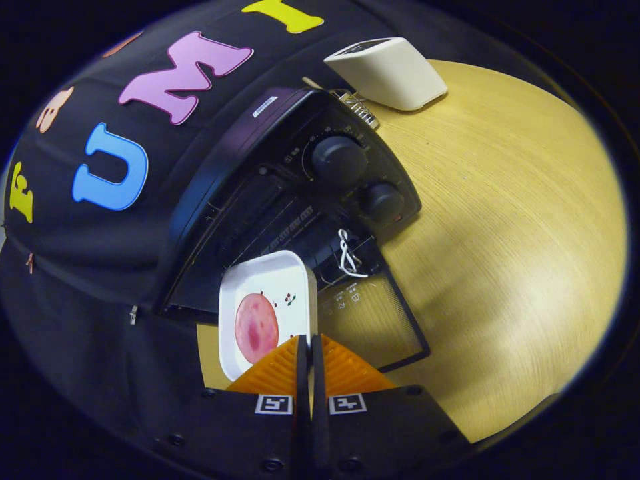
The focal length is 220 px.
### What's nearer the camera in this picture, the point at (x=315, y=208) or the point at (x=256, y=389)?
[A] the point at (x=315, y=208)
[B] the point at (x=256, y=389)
B

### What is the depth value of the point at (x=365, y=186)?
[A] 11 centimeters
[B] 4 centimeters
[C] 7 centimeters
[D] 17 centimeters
D

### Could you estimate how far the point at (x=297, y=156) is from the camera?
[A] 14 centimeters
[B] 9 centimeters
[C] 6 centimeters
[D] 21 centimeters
A

